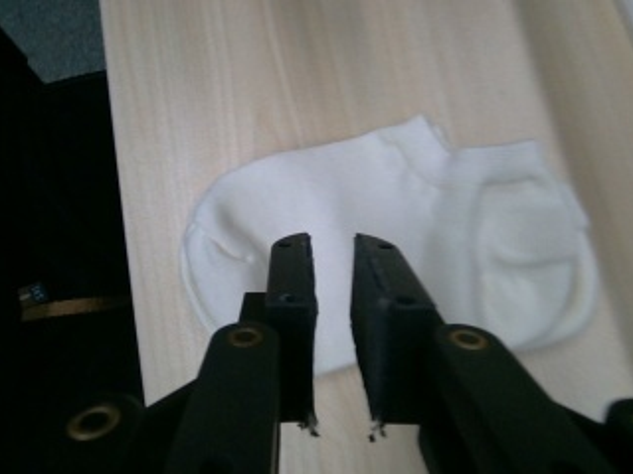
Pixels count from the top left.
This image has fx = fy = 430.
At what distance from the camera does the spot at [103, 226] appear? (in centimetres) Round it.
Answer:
30 cm
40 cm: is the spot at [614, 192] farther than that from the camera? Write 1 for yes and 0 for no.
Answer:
0
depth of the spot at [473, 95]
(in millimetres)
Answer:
184 mm
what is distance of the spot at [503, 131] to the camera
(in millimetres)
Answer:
180 mm
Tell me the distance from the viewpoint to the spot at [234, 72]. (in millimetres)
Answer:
195 mm
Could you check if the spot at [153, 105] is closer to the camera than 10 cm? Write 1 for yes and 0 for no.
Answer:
0
